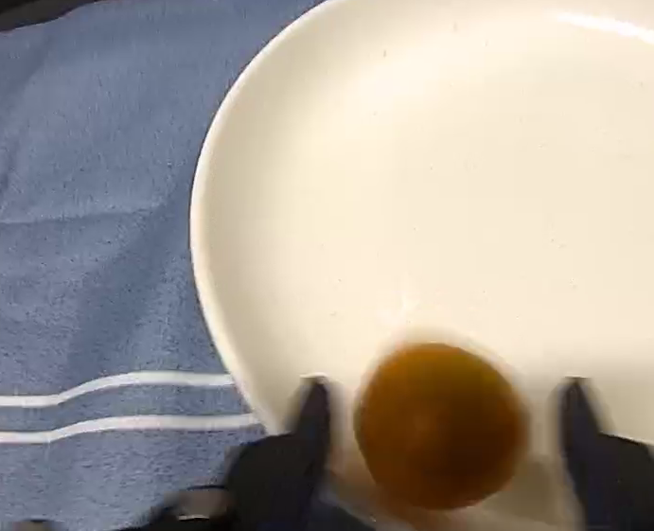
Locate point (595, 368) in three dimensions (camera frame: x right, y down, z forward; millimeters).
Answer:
(78, 31, 156)

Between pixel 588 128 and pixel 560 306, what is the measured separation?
3.19 inches

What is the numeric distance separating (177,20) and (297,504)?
0.268 metres

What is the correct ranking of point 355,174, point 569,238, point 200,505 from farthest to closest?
point 355,174 → point 569,238 → point 200,505

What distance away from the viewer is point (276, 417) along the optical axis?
0.130 m

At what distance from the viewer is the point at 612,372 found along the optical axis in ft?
0.508

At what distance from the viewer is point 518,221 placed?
0.613ft

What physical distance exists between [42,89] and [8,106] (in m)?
0.021

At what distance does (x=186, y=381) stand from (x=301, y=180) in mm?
77

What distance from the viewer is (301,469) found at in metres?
0.095

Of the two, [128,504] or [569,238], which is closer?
[128,504]

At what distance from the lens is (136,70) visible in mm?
265

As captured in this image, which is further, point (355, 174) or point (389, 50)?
point (389, 50)

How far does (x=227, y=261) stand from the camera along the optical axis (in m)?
0.161

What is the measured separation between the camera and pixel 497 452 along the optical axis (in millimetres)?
109

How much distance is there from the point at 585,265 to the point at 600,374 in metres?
0.038

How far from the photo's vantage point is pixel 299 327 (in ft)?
0.540

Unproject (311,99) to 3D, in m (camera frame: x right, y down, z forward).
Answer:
(-0.007, -0.061, 0.209)

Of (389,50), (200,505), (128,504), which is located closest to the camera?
(200,505)

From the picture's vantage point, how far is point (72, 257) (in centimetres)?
20.9

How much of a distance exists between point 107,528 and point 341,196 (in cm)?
13.2

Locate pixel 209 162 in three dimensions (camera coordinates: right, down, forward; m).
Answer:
(-0.037, -0.031, 0.175)

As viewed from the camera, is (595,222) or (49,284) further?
(49,284)
